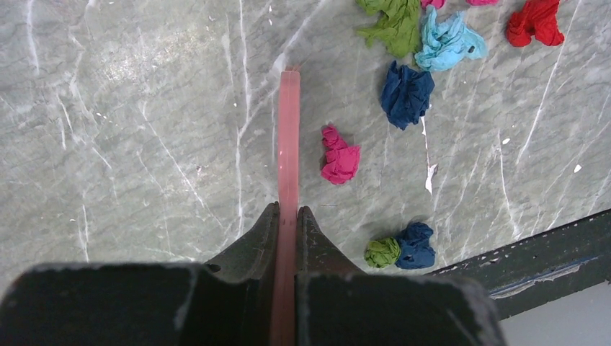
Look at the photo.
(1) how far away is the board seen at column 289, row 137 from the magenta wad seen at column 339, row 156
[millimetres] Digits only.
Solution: 120
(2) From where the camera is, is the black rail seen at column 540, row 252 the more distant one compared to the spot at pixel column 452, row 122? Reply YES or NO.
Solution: YES
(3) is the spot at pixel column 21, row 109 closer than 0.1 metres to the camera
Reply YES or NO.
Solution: NO
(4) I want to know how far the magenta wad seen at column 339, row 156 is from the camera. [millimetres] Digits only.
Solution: 261
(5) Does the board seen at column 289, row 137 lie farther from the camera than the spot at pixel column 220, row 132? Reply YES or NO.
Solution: NO
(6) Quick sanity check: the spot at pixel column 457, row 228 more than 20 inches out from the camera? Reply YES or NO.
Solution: NO
